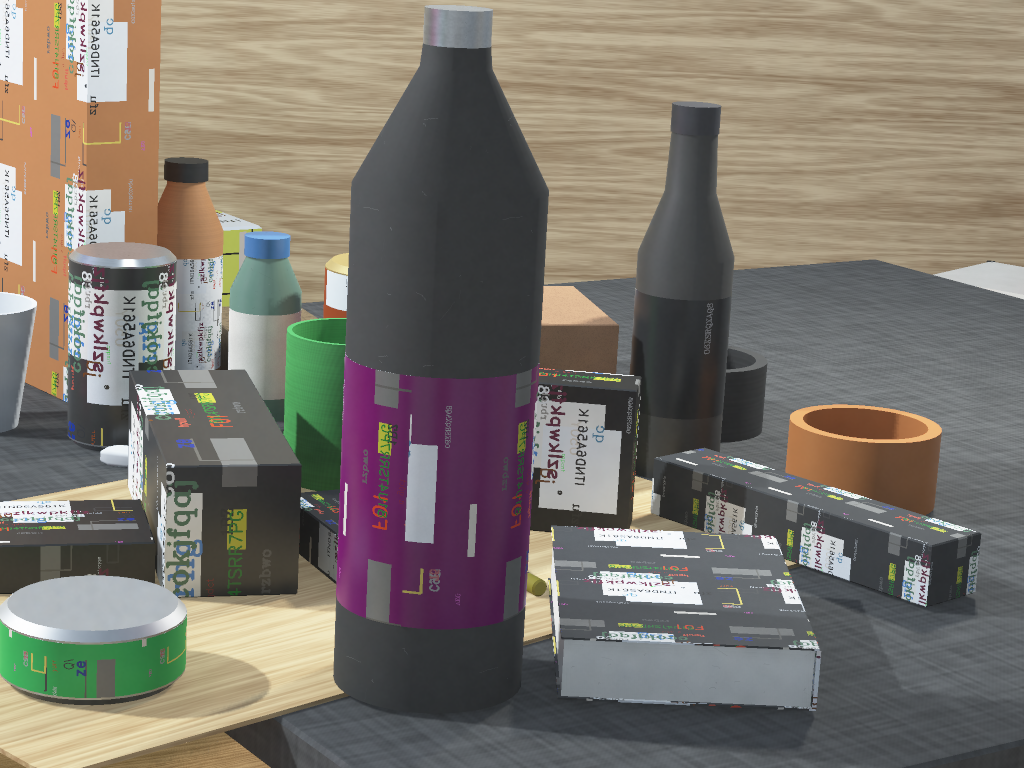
> I want to know how far the point at (x=679, y=508) is from the point at (x=259, y=743). I need it in m. A rough figure will do. Answer in JSON.
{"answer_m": 0.4}
> The point at (x=338, y=346) is how far from the camera? I need it in m. A rough figure will do. Answer in JSON.
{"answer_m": 1.4}
> Distance of the box at pixel (x=819, y=525) from the lens? I need it in m. A rough figure will do. Answer in JSON.
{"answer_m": 1.3}
> From where this photo was taken, how far away is the bottle at pixel (x=264, y=315)? I need it in m. A rough figure will do. Answer in JSON.
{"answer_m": 1.5}
> Let me know the depth of the point at (x=259, y=743). I need it in m. A rough figure will do. Answer in JSON.
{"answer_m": 1.1}
